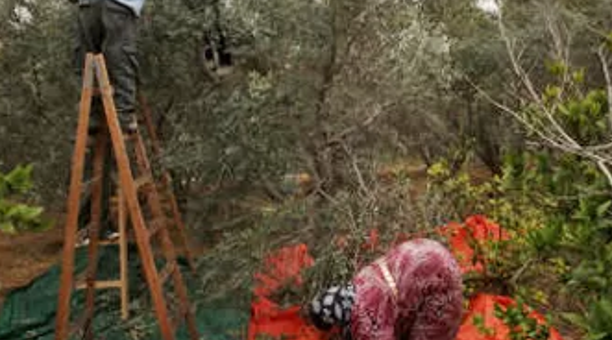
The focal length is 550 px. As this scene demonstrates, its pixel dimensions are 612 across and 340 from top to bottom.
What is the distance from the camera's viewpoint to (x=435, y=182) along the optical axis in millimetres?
4927

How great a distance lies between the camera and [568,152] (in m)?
2.24

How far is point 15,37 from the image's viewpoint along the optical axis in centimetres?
609

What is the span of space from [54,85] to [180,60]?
1648mm

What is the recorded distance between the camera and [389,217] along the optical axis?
455 centimetres

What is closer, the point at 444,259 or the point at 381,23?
the point at 444,259

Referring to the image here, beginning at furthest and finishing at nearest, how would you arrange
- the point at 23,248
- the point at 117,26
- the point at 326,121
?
the point at 23,248
the point at 326,121
the point at 117,26

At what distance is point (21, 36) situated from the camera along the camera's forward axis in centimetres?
604

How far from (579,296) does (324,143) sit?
2.76 meters

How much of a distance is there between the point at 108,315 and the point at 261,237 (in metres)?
1.46

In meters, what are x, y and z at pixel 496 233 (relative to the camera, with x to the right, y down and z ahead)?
(1.78, 0.59, 5.11)

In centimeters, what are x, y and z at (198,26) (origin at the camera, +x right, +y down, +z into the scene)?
(-96, -129, 499)

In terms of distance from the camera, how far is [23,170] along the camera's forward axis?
178cm

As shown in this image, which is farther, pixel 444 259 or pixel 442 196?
pixel 442 196

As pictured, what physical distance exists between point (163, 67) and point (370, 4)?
219 centimetres

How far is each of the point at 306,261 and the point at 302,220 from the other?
0.37 metres

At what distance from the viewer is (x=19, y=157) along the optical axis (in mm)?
6808

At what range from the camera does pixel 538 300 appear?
8.83ft

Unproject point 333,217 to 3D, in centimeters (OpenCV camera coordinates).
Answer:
(24, 40, 471)

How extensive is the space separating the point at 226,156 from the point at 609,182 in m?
3.41

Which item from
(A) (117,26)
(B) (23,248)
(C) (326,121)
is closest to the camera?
(A) (117,26)

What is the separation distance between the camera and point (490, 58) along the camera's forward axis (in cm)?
839

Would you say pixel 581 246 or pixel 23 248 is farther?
pixel 23 248
